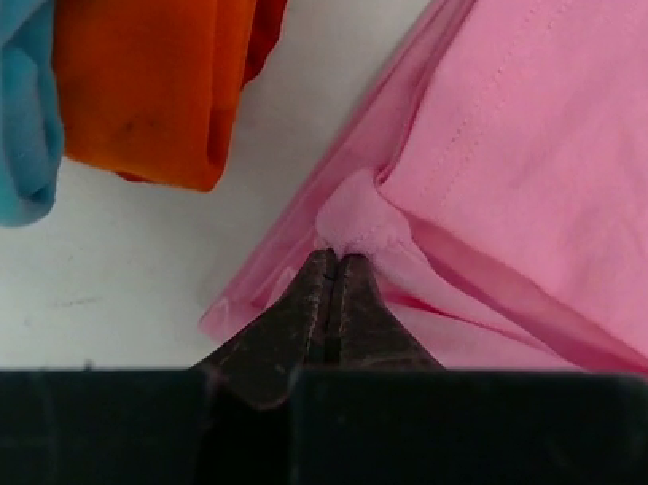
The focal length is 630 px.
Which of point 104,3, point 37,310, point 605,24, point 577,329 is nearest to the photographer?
point 104,3

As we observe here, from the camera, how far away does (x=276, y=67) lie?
0.17 metres

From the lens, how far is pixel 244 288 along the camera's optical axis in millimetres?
185

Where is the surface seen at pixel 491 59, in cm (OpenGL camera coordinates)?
(4.3, 4.8, -15.7)

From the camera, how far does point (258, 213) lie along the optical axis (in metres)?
0.18

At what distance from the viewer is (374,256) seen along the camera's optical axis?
15.9 centimetres

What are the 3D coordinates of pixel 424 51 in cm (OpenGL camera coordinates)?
(2.6, 5.0, -16.1)

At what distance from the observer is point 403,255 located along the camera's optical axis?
163 mm

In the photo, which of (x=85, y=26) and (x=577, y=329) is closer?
(x=85, y=26)

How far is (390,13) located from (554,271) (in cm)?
8.3

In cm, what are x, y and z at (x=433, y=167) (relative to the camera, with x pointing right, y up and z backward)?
(2.9, 2.0, -16.4)

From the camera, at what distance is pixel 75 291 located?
0.634 feet

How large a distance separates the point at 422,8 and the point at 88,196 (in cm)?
10.8

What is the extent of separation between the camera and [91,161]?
14.5 cm

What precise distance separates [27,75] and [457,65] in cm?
10.0

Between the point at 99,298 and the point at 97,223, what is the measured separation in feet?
0.08

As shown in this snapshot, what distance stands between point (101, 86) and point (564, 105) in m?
0.11

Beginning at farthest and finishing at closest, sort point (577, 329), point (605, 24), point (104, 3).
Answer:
point (577, 329)
point (605, 24)
point (104, 3)

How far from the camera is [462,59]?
157mm

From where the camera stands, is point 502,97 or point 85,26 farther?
point 502,97

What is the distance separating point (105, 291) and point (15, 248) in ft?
0.10

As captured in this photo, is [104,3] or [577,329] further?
[577,329]

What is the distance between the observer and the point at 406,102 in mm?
164
